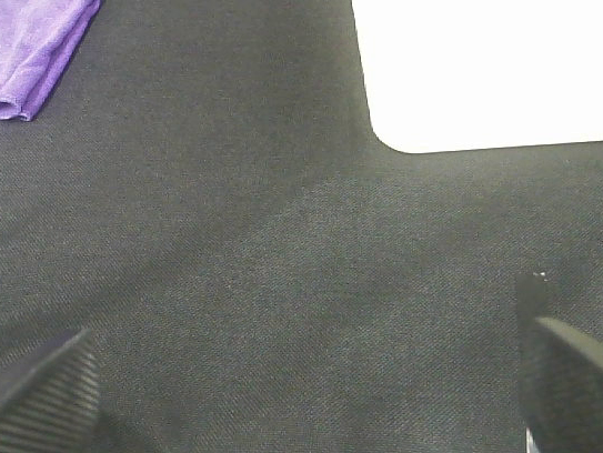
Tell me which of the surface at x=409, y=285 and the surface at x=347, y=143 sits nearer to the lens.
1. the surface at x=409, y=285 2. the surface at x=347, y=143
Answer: 1. the surface at x=409, y=285
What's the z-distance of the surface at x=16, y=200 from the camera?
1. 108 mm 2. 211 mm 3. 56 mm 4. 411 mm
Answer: 4. 411 mm
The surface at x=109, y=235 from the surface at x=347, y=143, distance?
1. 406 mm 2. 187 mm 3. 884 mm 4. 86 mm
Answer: 2. 187 mm
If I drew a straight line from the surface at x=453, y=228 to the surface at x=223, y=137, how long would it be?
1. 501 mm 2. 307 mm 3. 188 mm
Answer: 3. 188 mm
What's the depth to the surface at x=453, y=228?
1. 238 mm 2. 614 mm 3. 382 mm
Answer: 3. 382 mm
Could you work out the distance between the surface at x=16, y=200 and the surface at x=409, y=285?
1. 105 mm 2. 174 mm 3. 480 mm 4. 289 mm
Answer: 4. 289 mm
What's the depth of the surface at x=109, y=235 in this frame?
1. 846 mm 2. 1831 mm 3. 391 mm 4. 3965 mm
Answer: 3. 391 mm
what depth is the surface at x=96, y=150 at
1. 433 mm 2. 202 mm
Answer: 1. 433 mm
